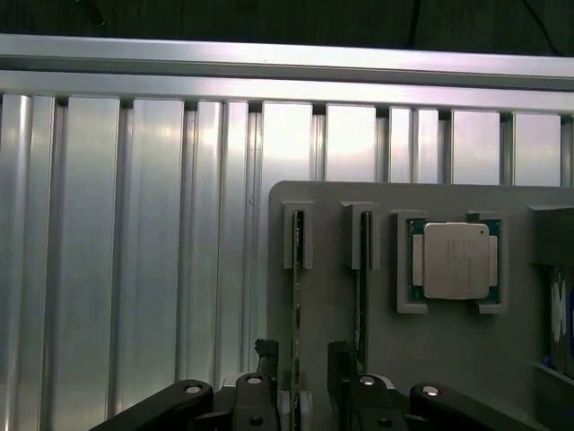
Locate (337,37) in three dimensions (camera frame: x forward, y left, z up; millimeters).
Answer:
(1072, -157, 557)

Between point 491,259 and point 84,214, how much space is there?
0.238m

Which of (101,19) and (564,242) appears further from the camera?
(101,19)

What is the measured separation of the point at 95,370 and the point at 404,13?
4.074ft

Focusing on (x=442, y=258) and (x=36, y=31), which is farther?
(x=36, y=31)

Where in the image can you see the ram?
[298, 268]

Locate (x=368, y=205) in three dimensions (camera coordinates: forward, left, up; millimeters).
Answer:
(190, -44, 8)

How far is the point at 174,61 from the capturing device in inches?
8.48

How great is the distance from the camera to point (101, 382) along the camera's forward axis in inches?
8.10

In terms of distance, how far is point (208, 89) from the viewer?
21.6 cm

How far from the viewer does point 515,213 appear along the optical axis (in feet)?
0.700

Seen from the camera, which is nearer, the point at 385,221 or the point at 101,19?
the point at 385,221

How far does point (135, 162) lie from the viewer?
0.212 metres

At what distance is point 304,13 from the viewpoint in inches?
42.17

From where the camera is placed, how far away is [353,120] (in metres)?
0.219

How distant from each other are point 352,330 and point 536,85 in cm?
19.8

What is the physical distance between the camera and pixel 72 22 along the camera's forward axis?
1.052 metres

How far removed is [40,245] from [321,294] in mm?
169
